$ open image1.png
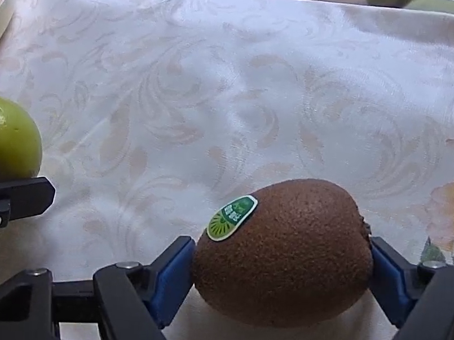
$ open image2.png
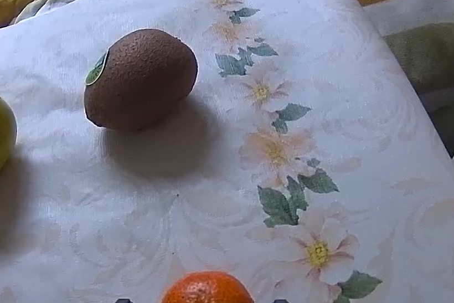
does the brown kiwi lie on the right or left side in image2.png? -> left
